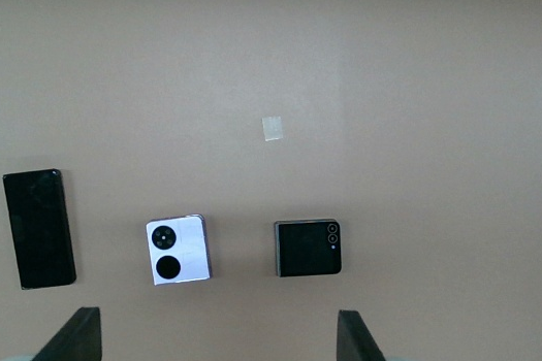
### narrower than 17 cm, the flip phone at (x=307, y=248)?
yes

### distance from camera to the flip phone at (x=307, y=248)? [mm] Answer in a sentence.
The distance between the lens and the flip phone at (x=307, y=248) is 516 mm.

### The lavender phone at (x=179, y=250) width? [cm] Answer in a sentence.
The true width of the lavender phone at (x=179, y=250) is 7.5 cm.

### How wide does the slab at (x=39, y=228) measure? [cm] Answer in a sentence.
Side to side, the width of the slab at (x=39, y=228) is about 7.7 cm.

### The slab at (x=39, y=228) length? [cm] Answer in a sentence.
The longest visible dimension of the slab at (x=39, y=228) is 15.5 cm.

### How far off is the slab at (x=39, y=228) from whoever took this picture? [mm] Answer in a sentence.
The camera is separated from the slab at (x=39, y=228) by 525 mm.

